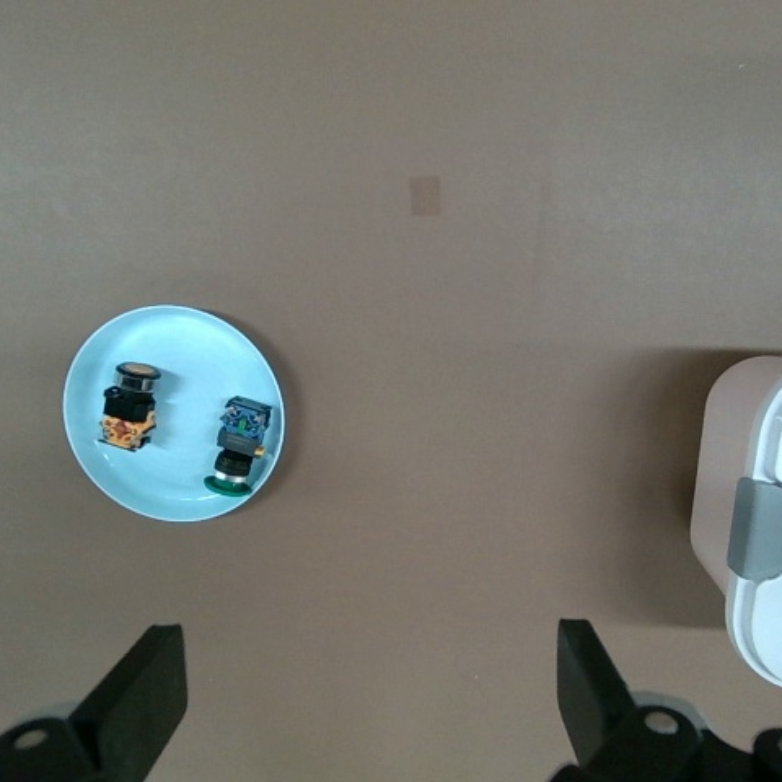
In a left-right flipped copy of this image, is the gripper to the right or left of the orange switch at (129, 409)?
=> left
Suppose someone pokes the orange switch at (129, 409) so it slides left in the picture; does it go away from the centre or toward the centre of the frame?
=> away from the centre
